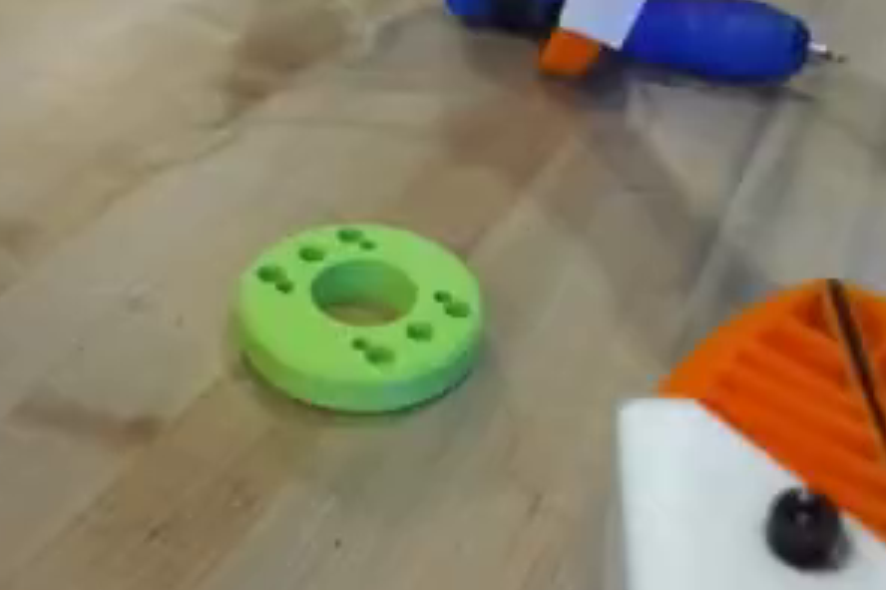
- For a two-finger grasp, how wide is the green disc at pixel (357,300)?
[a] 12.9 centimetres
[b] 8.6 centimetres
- b
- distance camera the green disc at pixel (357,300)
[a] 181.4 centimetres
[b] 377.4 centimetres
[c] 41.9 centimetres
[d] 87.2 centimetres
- c
